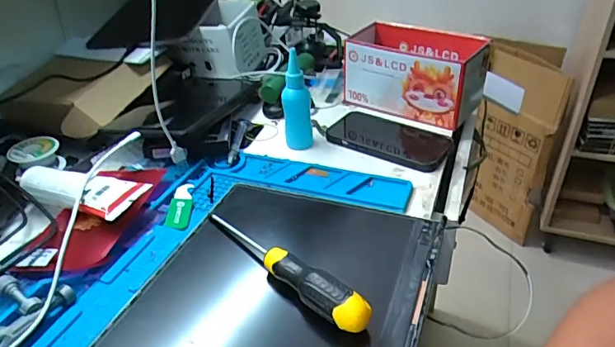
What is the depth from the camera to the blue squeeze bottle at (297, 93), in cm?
56.6
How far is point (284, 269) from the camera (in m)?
0.367
